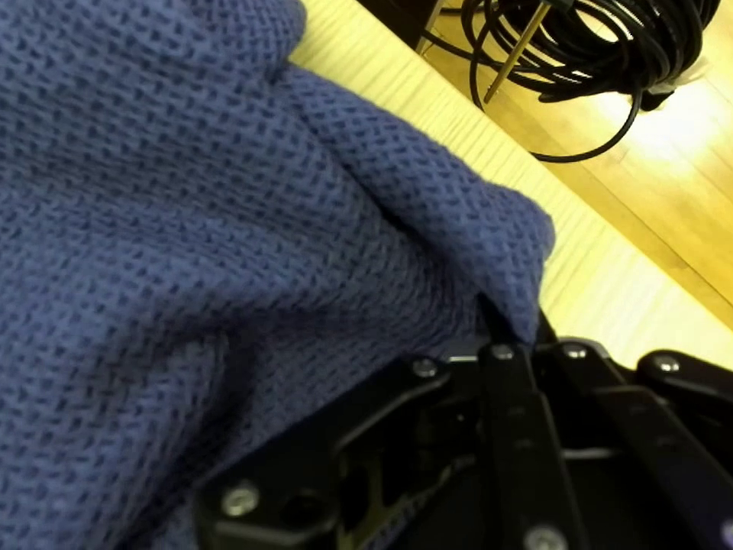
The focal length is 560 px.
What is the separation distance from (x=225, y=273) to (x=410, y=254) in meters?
0.052

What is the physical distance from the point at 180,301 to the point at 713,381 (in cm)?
12.6

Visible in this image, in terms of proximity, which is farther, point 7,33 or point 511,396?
point 7,33

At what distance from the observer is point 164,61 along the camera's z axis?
0.153 meters

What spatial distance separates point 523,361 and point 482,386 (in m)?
0.013

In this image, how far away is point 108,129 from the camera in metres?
0.156

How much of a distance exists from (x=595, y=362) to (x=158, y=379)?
108 millimetres

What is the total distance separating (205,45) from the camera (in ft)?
0.501

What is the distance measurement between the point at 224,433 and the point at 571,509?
0.366ft

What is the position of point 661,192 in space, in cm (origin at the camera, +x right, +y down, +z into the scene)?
(58.2, -16.3, 105.9)

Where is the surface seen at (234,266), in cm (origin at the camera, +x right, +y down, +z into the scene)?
(-3.6, -0.2, 15.6)

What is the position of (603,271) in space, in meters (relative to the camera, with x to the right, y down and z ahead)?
(0.100, -0.001, 0.229)

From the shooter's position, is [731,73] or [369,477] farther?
[731,73]

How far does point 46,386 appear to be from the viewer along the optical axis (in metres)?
0.139

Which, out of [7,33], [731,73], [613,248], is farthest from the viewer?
[731,73]

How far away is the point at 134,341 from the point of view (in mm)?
145

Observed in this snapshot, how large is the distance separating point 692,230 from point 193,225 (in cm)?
113.6

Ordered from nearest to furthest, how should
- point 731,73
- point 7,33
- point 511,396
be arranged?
point 511,396
point 7,33
point 731,73

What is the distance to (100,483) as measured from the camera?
137mm

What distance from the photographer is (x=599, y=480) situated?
8.7 cm

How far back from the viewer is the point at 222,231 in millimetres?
161

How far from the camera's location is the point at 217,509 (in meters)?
0.084

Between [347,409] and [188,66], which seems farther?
[188,66]
